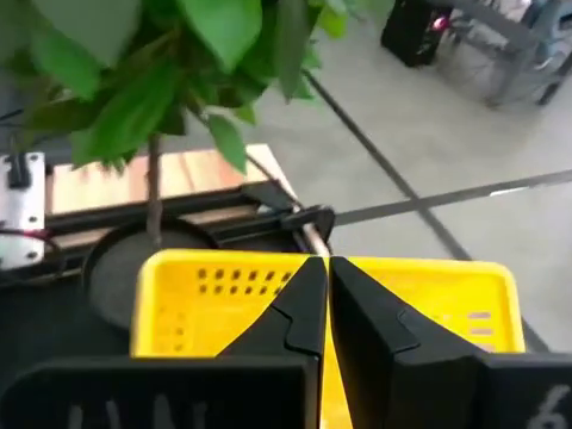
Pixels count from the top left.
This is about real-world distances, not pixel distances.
Straight-line distance, the point at (247, 241) to the point at (336, 145): 1.9 metres.
Straight-line distance, the point at (545, 106) to the point at (424, 87): 1.0 metres.
Straight-line distance, the point at (197, 178) to the point at (350, 114): 2.2 metres.
